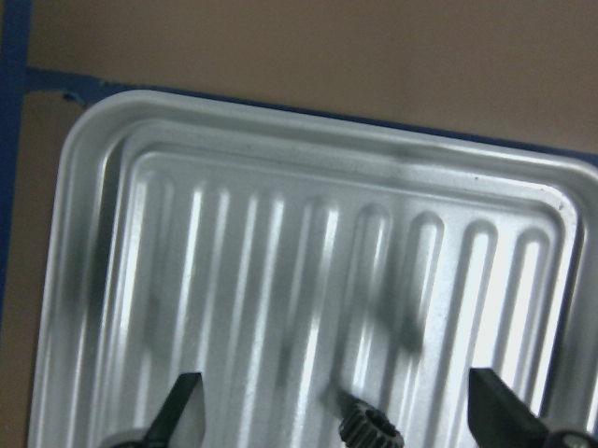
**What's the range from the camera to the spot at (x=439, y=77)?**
159mm, roughly.

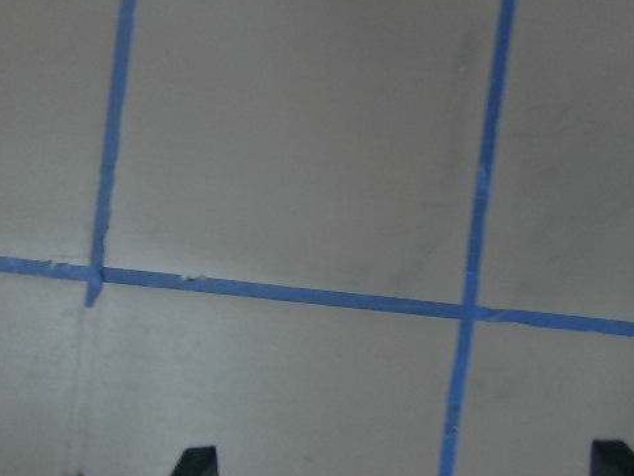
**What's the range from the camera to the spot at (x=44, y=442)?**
416mm, roughly.

